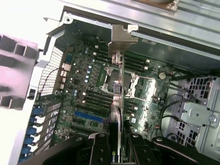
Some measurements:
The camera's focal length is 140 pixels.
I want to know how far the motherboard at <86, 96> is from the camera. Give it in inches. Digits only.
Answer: 15.1
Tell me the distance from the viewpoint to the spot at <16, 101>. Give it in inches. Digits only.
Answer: 14.8
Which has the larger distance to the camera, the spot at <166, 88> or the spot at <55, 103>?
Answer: spot at <166, 88>
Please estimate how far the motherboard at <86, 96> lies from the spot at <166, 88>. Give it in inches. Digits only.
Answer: 9.1
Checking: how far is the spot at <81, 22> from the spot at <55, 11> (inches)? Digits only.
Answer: 1.9
